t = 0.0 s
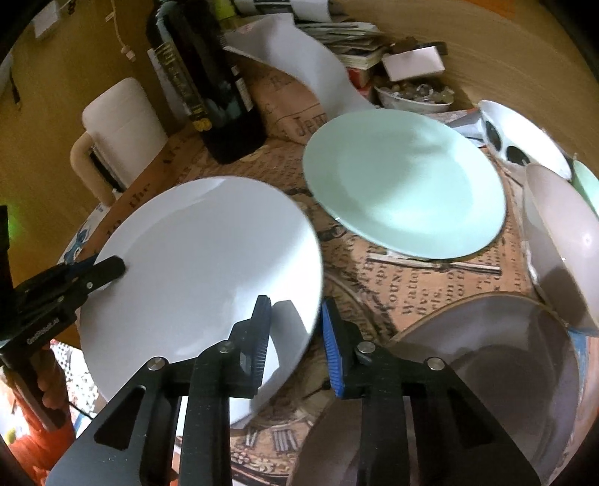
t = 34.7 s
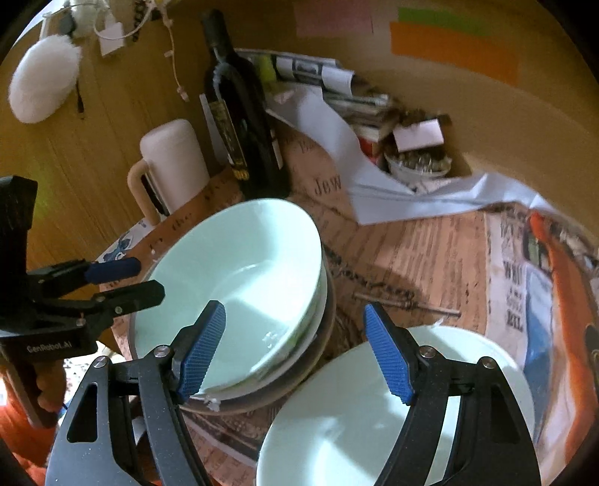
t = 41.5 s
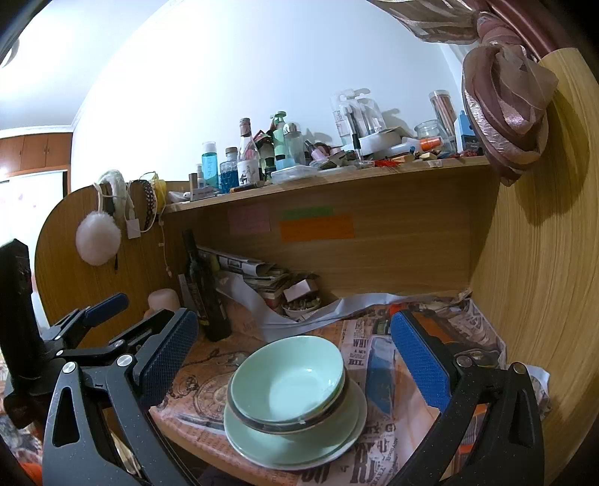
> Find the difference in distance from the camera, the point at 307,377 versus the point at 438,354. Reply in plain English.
21.8 centimetres farther.
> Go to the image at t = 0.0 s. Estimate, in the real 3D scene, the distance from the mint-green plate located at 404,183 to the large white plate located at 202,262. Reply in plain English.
Just about 17.1 centimetres.
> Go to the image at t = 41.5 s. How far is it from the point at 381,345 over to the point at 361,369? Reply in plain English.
It's about 9.0 centimetres.
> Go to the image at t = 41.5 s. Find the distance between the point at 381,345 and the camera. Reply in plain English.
The depth is 42.2 centimetres.
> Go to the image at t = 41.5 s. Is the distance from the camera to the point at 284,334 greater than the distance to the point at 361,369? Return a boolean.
true
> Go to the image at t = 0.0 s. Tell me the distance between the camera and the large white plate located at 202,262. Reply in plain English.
Depth: 15.8 centimetres.
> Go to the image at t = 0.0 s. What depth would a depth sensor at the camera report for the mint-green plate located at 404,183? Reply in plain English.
The depth is 17.2 centimetres.
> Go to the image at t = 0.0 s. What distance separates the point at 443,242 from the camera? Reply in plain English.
Around 13.3 centimetres.
